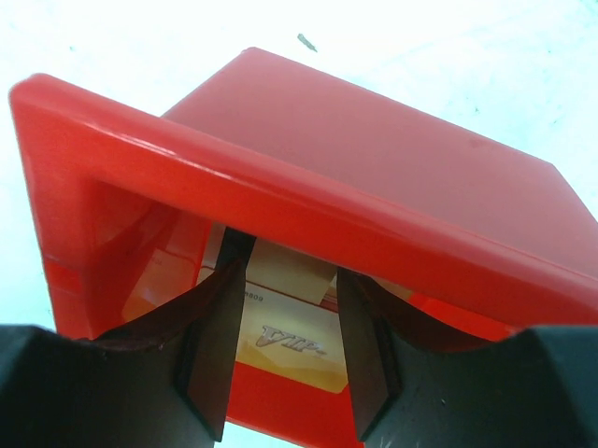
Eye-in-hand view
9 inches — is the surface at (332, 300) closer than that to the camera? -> yes
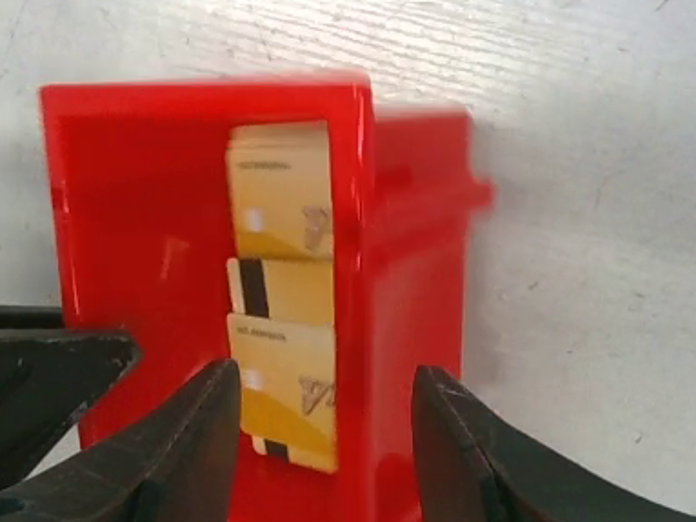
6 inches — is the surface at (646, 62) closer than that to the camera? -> no
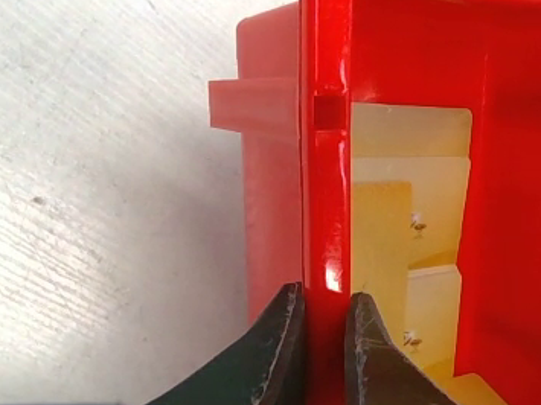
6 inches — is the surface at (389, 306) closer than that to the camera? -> no
